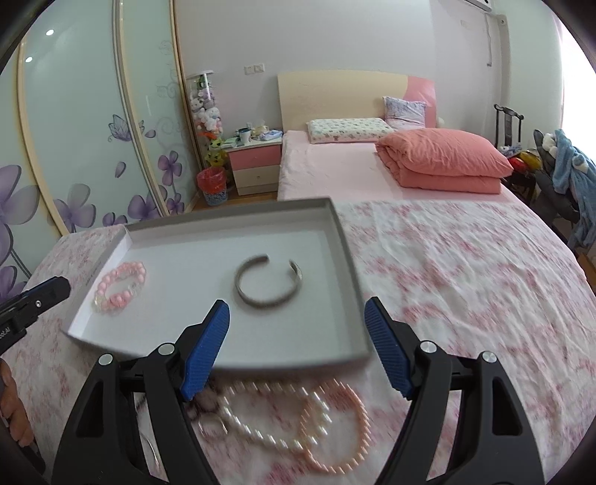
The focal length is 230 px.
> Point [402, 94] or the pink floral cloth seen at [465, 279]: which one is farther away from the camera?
Point [402, 94].
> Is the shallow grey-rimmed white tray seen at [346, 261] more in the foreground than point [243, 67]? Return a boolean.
True
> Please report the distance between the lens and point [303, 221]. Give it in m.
0.296 m.
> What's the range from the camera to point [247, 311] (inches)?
8.0 in.
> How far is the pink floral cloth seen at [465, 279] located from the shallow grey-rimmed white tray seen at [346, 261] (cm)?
13.9 cm.
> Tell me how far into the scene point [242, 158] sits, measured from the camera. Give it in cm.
178.0 cm.
